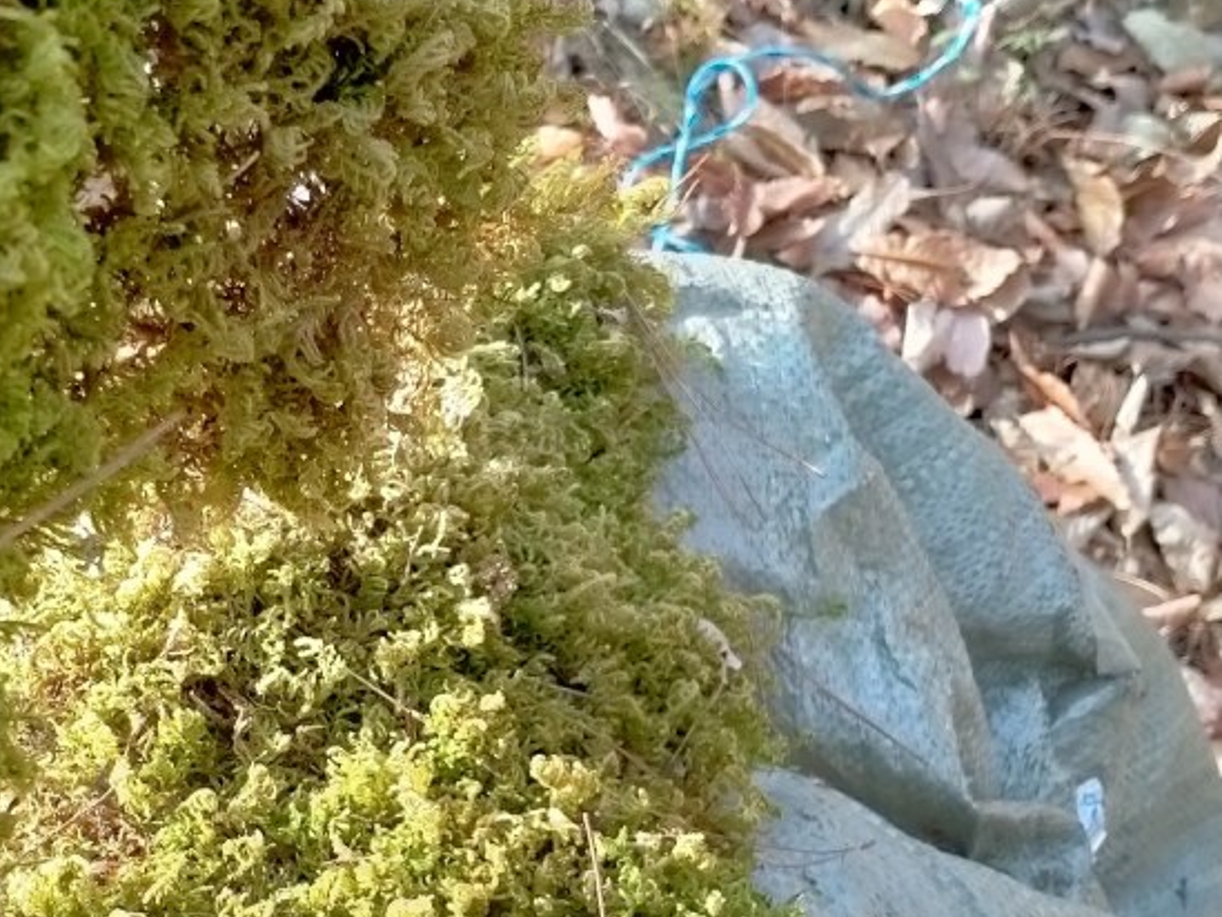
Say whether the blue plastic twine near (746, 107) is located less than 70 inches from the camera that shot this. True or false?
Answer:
true
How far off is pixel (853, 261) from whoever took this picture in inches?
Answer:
41.8 inches
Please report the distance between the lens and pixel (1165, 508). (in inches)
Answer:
41.7 inches
